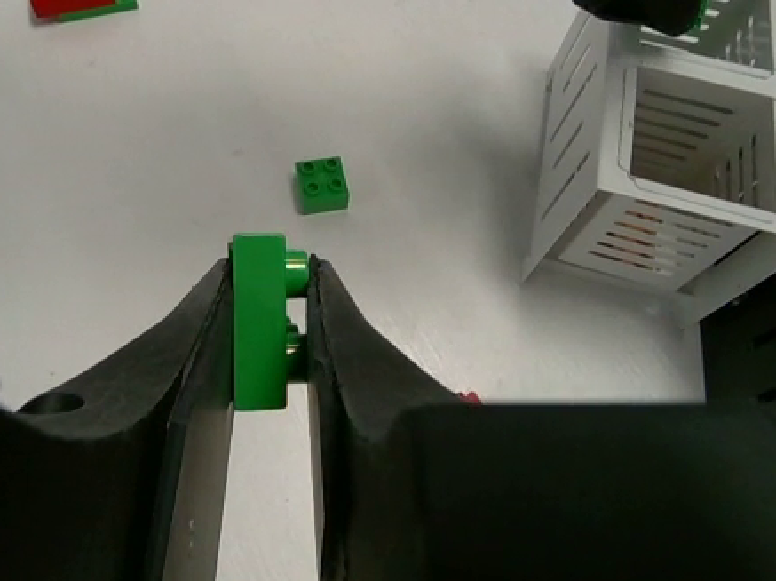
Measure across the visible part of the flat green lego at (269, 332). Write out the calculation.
True size ≈ 3.1 cm
Endpoints: (269, 233), (269, 409)
Size in the image = 409 − 233 = 176 px
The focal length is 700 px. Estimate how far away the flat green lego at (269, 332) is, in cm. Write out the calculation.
Depth = focal length × true size / size in the image = 700 × 3.1 / 176 = 12.3 cm
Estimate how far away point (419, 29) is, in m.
0.563
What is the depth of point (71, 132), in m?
0.511
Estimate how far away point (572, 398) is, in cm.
42.1
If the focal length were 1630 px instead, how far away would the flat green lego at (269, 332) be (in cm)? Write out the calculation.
Depth = focal length × true size / size in the image = 1630 × 3.1 / 176 = 28.7 cm
